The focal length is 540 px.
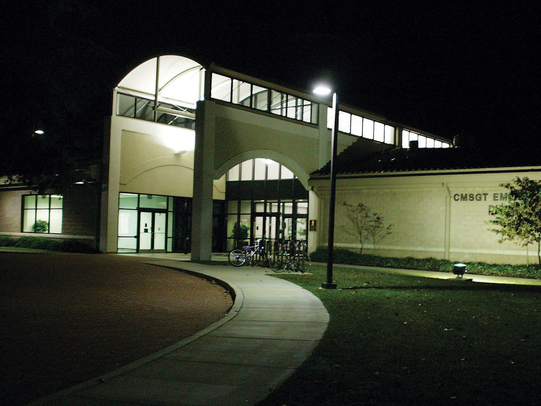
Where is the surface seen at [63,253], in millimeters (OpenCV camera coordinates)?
(-9770, 2403, 26182)

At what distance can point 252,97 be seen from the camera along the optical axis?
25.2m

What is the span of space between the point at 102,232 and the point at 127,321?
17.8 metres

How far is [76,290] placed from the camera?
1307 cm

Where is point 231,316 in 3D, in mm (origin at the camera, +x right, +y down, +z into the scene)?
(-652, 1925, 9259)

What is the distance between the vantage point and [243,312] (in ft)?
31.6

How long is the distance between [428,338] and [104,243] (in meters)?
21.3

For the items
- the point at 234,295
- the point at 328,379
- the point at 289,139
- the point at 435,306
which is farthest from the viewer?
the point at 289,139

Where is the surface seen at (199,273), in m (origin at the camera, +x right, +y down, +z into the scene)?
(-2.20, 2.18, 16.94)

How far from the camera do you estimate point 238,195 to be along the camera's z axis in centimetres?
2990

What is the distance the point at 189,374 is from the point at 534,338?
4.80m

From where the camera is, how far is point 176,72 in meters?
26.2

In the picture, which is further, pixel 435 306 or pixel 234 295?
pixel 234 295

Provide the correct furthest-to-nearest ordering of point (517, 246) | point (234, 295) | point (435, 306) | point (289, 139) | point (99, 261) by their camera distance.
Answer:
point (289, 139)
point (99, 261)
point (517, 246)
point (234, 295)
point (435, 306)

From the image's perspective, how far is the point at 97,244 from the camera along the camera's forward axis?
26.5 m

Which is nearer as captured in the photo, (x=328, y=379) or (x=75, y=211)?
(x=328, y=379)

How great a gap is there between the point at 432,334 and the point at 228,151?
16.7 metres

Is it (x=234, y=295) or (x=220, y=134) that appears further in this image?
(x=220, y=134)

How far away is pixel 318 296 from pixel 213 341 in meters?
4.73

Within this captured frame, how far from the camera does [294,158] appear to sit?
25.8 metres

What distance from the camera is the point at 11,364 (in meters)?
6.35

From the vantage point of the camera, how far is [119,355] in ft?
22.4

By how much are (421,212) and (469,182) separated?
221cm
